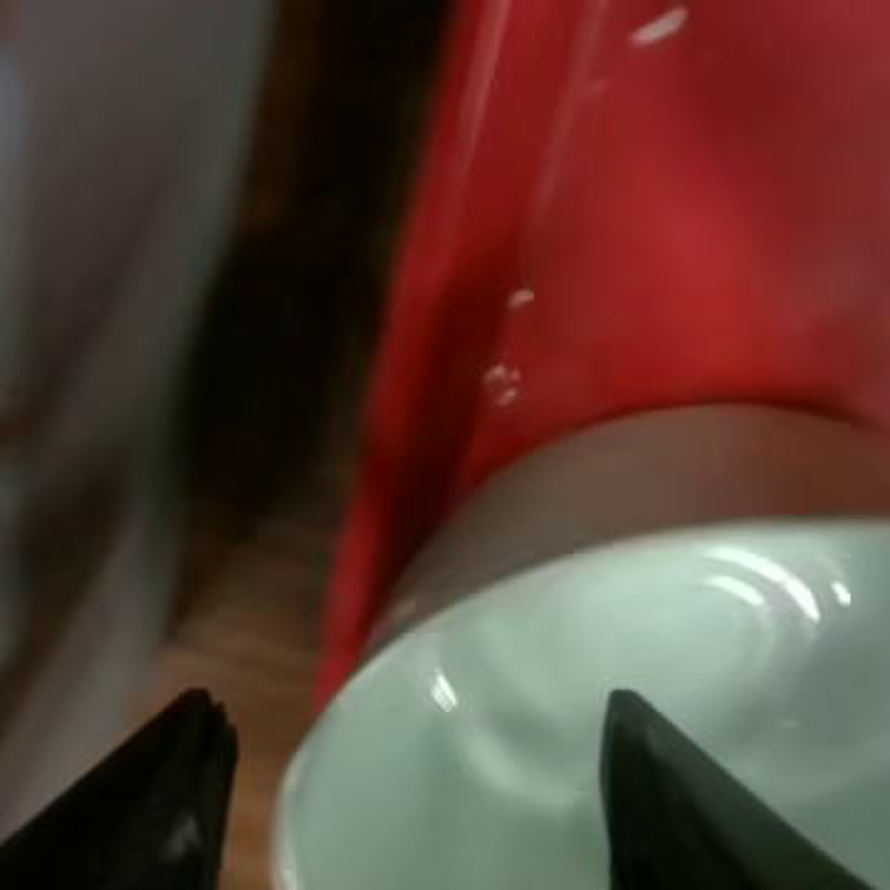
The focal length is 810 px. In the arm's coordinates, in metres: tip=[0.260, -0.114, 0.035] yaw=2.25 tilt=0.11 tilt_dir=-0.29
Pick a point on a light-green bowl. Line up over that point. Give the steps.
Light-green bowl: at (812, 718)
Spot straight below the gripper: (432, 545)
Gap right in the image ≈ 0.069 m
Gap up in the image ≈ -0.038 m
Image right, in the arm's axes = (cos(yaw), sin(yaw)) = (cos(2.25), sin(2.25)) = (-0.628, 0.778)
Image up, in the arm's axes = (-sin(yaw), cos(yaw)) = (-0.778, -0.628)
Move = gap right * image right + gap up * image up = 0.069 * (-0.628, 0.778) + (-0.038) * (-0.778, -0.628) = (-0.014, 0.078) m
New position = tip + move = (0.260, -0.114) + (-0.014, 0.078) = (0.246, -0.036) m
Distance to move = sqrt((-0.014)^2 + 0.078^2) = 0.079 m
Lined up before moving (within 0.02 m)? 0.079 >= 0.02, so no
